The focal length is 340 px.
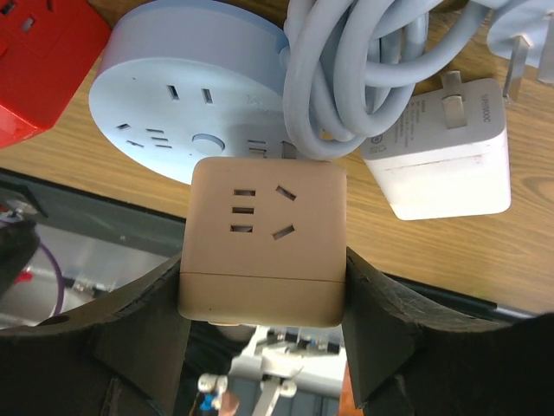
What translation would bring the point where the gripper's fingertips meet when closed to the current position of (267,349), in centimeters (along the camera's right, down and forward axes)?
(-2.9, 42.2, 93.4)

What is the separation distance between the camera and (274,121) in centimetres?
13.2

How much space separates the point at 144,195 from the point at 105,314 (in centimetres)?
23.7

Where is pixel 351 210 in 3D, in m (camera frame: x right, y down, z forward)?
(0.053, 0.000, 0.253)

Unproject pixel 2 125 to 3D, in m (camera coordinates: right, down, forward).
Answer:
(-0.098, -0.030, 0.120)

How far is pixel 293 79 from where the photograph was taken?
9.2 centimetres

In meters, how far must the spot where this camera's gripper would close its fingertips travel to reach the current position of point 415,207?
0.080

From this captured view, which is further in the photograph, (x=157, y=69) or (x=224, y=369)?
(x=224, y=369)

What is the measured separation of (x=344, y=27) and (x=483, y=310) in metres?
0.408

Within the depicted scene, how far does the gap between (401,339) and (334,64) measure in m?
0.072

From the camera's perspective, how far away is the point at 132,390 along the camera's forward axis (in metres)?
0.082

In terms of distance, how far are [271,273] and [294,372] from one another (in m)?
1.150

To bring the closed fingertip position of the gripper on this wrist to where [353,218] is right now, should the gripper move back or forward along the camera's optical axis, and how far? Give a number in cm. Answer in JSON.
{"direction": "forward", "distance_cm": 11.6}

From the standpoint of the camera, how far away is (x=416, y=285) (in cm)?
36.8

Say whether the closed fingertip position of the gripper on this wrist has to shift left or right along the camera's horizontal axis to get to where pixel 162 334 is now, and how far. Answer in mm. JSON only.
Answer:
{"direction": "left", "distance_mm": 30}

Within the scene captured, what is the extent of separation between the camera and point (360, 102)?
99 millimetres

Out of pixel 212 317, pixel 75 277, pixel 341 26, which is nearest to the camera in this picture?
pixel 341 26

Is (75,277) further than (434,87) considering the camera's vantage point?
Yes

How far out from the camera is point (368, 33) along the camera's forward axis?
0.288 feet

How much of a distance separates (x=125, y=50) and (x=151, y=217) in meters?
0.241

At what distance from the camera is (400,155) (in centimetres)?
14.0

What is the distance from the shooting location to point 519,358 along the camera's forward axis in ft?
0.125

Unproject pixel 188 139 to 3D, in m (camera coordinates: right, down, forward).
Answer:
(-0.041, -0.032, 0.154)

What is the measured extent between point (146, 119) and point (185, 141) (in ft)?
0.063

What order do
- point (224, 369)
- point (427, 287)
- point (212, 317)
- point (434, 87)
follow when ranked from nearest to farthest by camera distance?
point (212, 317) → point (434, 87) → point (427, 287) → point (224, 369)

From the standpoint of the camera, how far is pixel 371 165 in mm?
152

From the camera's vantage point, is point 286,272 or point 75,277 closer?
point 286,272
